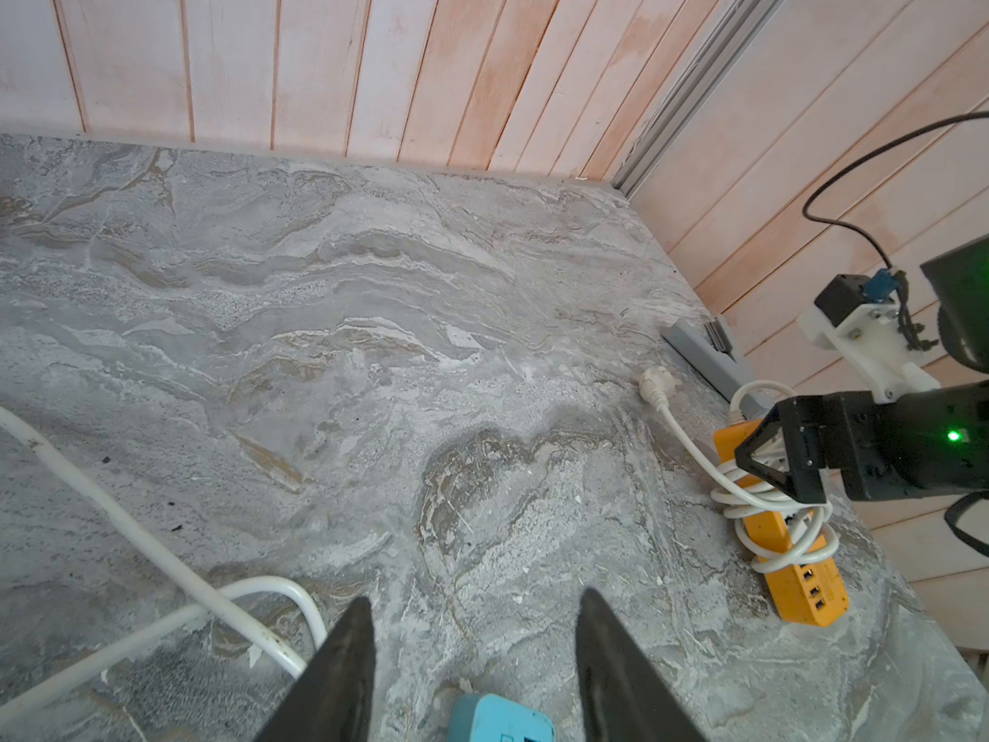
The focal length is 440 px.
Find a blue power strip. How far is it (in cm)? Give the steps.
Position in the image: (501, 718)
Opposite edges: (450, 717), (548, 717)
Apparent span = 548 - 450 = 98 px
Actual span: about 5.2 cm
Distance = focal length * actual span / apparent span = 440 * 5.2 / 98 = 23.3 cm
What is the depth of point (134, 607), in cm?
21.0
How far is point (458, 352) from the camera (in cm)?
37.6
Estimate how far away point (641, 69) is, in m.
0.569
